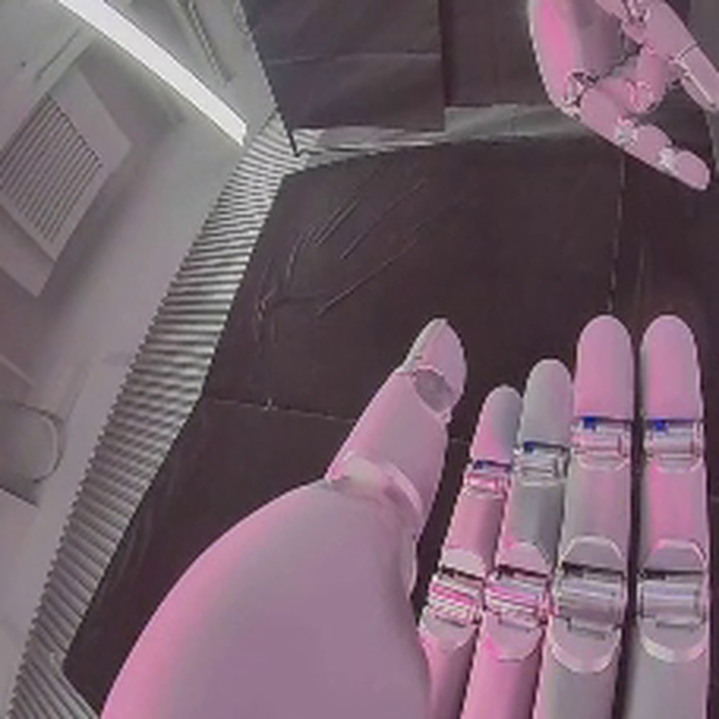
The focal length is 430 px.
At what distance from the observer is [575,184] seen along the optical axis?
37.05 inches

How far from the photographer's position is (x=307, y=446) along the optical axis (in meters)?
0.938

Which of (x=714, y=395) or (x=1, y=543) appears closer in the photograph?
(x=714, y=395)

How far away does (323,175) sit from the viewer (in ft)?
4.706

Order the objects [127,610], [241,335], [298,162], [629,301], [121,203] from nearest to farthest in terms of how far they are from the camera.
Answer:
[629,301], [127,610], [241,335], [298,162], [121,203]

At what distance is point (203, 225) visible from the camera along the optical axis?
1866mm

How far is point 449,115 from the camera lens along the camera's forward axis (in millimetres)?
1298

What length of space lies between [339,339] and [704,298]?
802 millimetres

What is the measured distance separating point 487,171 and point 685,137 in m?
0.535

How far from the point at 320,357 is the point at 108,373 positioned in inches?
45.95

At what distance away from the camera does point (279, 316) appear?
1.194 metres

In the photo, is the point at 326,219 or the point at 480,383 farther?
the point at 326,219

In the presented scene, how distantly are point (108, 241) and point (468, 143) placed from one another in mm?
1687

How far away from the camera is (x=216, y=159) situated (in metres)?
2.162

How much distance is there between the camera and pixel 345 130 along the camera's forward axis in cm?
152.3

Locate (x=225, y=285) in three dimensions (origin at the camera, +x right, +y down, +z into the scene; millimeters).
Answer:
(-470, -223, 1491)

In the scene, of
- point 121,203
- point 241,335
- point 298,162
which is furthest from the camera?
point 121,203

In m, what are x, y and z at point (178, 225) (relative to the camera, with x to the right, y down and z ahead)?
(-0.867, -0.553, 1.988)

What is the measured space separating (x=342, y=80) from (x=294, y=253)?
0.464 metres

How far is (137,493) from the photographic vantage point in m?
1.224

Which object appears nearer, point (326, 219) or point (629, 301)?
point (629, 301)

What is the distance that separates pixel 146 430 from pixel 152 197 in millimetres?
1184

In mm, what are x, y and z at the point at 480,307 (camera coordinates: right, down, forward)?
(254, -95, 892)
